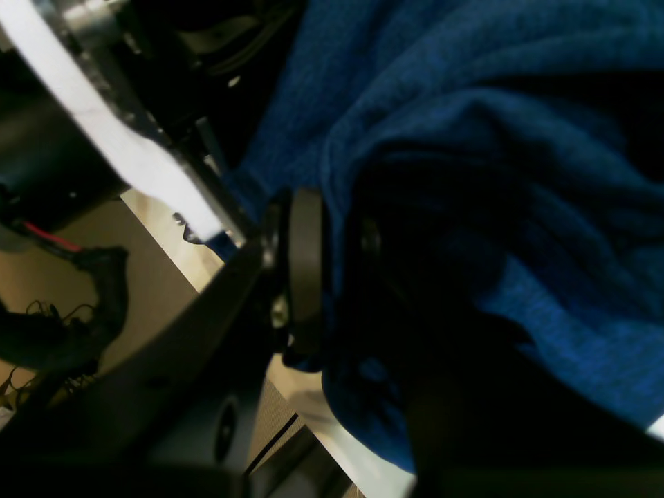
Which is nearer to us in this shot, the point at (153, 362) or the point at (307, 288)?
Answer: The point at (153, 362)
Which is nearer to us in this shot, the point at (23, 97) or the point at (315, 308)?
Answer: The point at (315, 308)
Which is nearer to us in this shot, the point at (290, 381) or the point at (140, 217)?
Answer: The point at (290, 381)
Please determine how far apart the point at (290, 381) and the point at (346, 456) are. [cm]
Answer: 5.3 centimetres
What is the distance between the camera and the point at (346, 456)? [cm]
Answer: 21.9 centimetres
